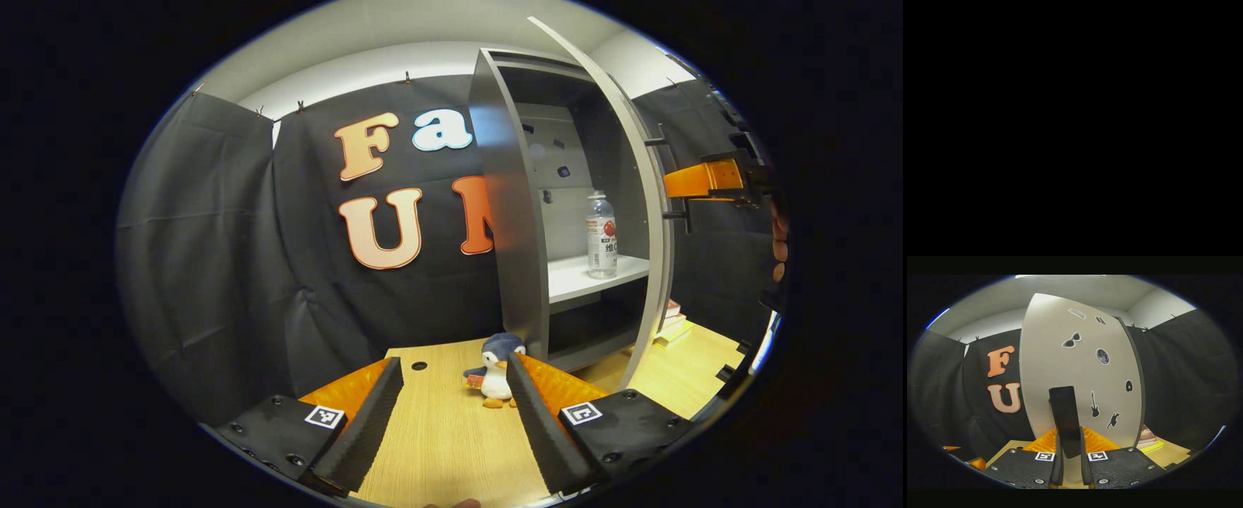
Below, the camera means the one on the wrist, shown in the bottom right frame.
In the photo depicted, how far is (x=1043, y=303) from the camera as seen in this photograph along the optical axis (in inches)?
6.00

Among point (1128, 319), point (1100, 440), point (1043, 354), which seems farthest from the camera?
point (1128, 319)

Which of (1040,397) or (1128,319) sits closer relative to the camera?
(1040,397)

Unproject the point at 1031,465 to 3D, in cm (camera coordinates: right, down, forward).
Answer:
(-2.9, 6.4, 5.0)

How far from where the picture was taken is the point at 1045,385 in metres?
0.14

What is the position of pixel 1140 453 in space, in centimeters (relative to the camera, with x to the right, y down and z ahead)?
(5.2, 6.2, 5.9)

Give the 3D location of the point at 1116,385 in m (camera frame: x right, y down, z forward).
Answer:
(0.075, 0.007, 0.190)

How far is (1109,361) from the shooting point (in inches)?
7.50

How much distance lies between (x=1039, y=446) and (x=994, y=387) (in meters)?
0.58

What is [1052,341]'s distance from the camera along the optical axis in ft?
0.49

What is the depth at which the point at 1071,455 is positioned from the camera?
0.13m

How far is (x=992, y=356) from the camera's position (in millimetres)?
517

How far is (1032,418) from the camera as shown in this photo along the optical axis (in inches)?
4.88

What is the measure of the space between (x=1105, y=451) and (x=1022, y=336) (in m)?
0.18

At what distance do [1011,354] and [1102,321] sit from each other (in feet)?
1.86

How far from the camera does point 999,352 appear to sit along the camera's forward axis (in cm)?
53.9

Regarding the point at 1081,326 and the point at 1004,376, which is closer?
the point at 1081,326

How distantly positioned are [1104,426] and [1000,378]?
0.60 meters

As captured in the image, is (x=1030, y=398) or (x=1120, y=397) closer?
(x=1030, y=398)

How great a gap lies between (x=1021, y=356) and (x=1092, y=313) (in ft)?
0.60

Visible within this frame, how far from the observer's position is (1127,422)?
0.19 meters

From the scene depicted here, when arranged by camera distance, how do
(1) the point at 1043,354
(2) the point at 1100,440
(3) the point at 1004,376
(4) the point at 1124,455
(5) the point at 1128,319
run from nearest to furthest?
(4) the point at 1124,455, (2) the point at 1100,440, (1) the point at 1043,354, (3) the point at 1004,376, (5) the point at 1128,319

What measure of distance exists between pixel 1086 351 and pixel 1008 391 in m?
0.55
